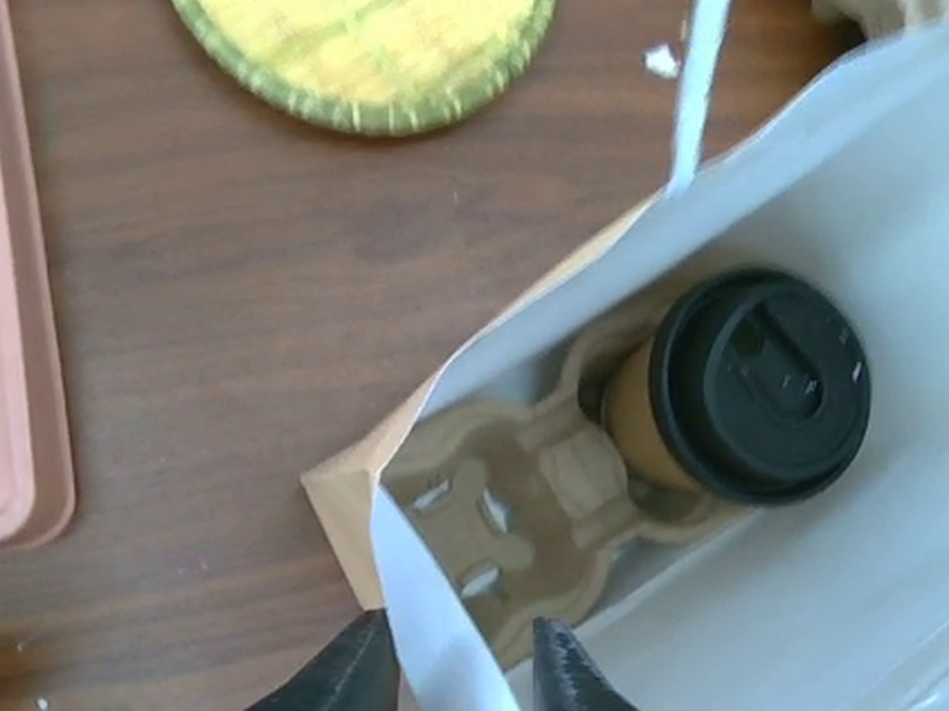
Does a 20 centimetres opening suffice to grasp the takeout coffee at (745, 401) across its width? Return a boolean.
True
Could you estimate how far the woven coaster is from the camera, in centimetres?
About 38.7 centimetres
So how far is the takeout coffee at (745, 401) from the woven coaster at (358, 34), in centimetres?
About 24.2 centimetres
